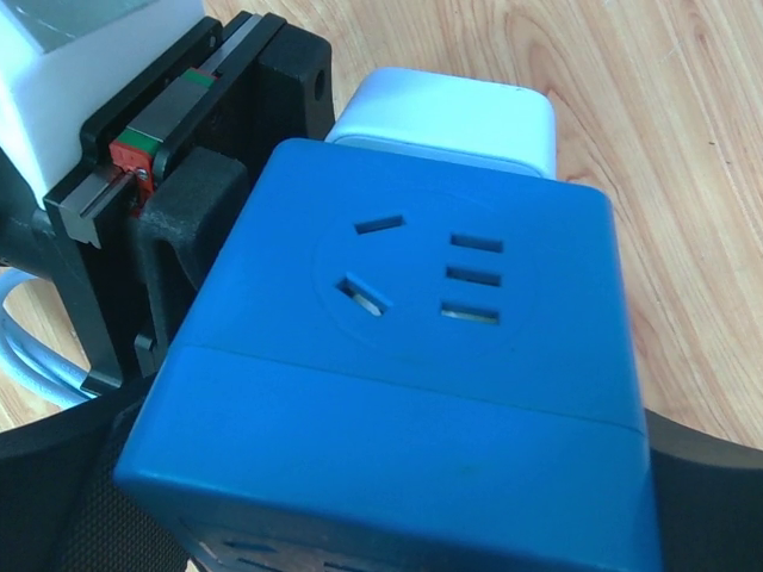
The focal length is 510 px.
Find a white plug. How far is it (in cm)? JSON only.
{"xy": [421, 113], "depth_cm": 9.8}
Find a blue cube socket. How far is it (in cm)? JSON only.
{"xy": [389, 426], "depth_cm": 6.3}
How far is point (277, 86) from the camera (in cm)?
12.2
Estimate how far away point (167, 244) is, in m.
0.093
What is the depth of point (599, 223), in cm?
8.5
